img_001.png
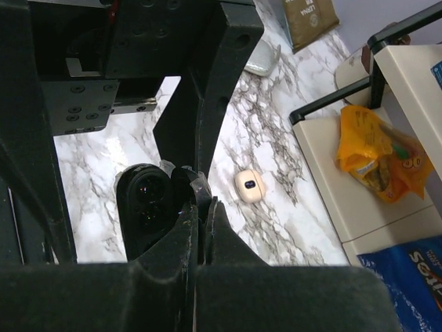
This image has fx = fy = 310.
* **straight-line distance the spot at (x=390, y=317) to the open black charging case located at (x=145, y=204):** 12.5 centimeters
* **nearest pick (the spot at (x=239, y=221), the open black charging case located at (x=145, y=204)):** the open black charging case located at (x=145, y=204)
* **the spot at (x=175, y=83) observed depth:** 54.7 centimeters
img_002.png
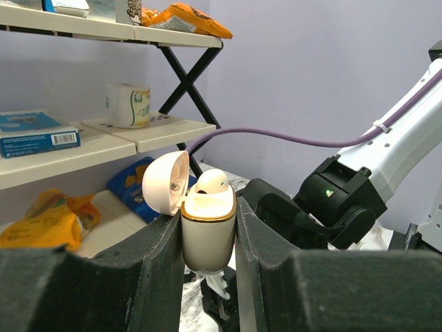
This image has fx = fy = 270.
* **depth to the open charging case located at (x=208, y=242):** 10.3 centimeters
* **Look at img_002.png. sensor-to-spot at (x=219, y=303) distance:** 29.9 centimeters
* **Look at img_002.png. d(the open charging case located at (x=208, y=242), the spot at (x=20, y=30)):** 56.3 centimeters
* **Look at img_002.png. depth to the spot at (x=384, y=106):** 69.4 centimeters
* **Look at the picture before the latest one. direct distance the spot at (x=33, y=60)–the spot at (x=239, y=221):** 42.4 centimeters
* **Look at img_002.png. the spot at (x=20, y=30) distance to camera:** 46.1 centimeters
